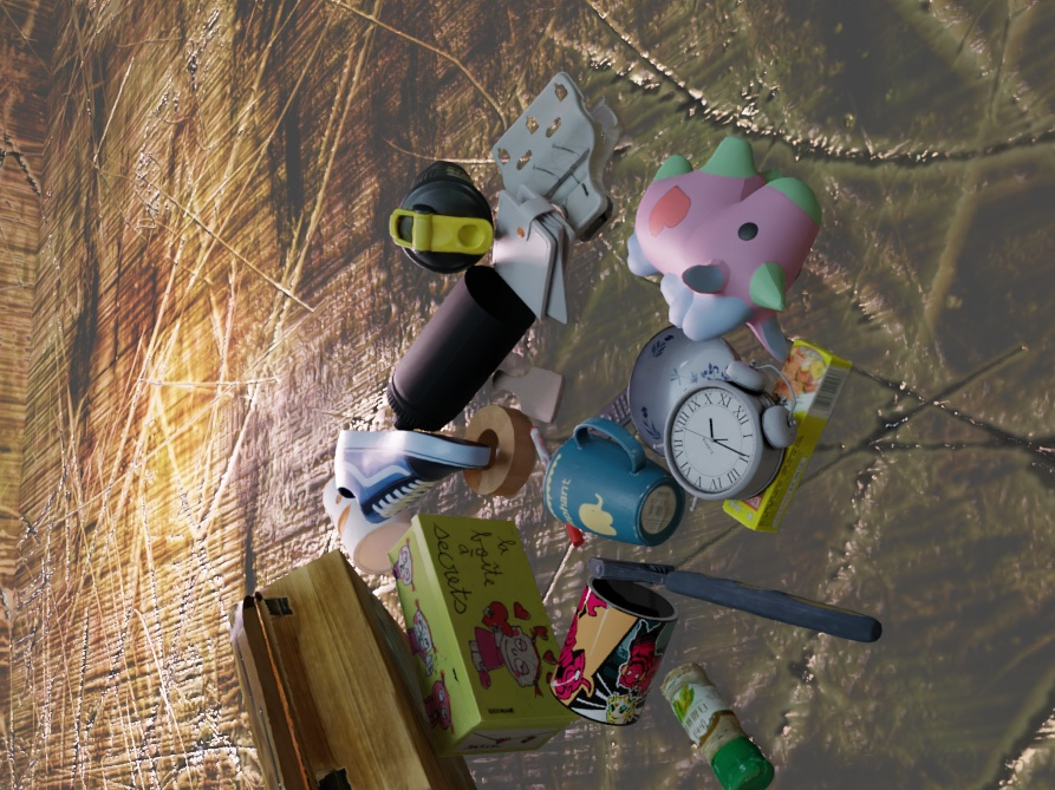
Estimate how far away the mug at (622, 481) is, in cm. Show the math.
Endpoints: (561, 445), (667, 539)
Physical size ≈ 12.1 cm
Apparent size = √((667 - 561)² + (539 - 445)²) = 142 px
Focal length ≈ 1080 px
Distance = focal length × physical size / apparent size = 1080 × 12.1 / 142 = 92.0 cm
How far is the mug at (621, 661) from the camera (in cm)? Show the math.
Endpoints: (639, 584), (586, 719)
Physical size ≈ 12.4 cm
Apparent size = √((639 - 586)² + (719 - 584)²) = 145 px
Distance = focal length × physical size / apparent size = 1080 × 12.4 / 145 = 92.4 cm
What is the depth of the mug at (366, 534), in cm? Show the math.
Endpoints: (322, 492), (406, 532)
Physical size ≈ 10.6 cm
Apparent size = √((406 - 322)² + (532 - 492)²) = 93 px
Distance = focal length × physical size / apparent size = 1080 × 10.6 / 93 = 123.1 cm
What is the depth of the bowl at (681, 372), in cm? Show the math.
Endpoints: (723, 339), (639, 434)
Physical size ≈ 10.5 cm
Apparent size = √((723 - 639)² + (434 - 339)²) = 127 px
Distance = focal length × physical size / apparent size = 1080 × 10.5 / 127 = 89.3 cm
